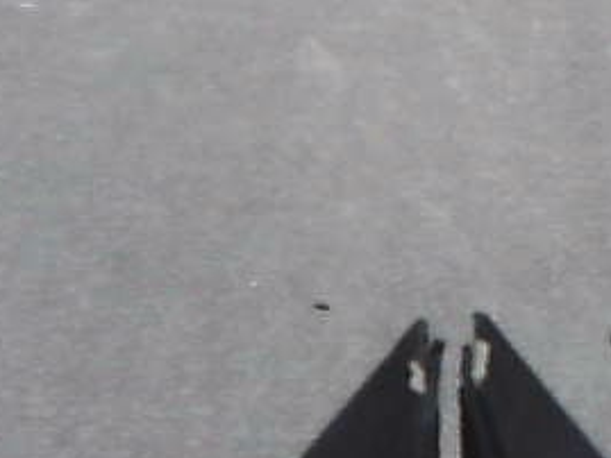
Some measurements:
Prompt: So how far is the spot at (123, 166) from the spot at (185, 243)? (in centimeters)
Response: approx. 3.6 centimeters

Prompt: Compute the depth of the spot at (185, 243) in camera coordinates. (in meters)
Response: approx. 0.279 meters

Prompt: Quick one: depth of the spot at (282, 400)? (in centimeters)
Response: approx. 24.4 centimeters

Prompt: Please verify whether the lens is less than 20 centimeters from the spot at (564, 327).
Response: no

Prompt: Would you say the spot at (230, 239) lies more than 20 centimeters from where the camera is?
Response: yes

